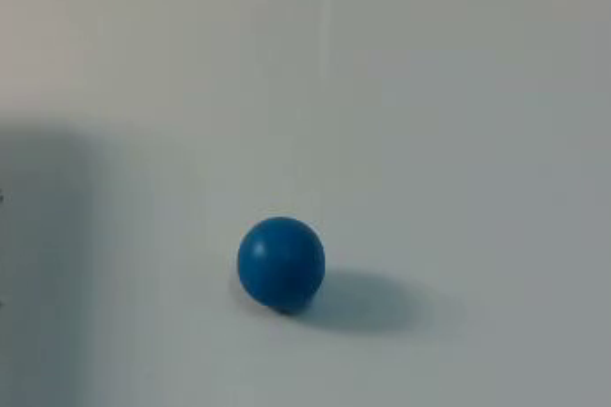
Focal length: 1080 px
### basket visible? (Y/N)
N.

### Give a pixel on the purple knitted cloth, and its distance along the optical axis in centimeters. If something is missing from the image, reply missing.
missing

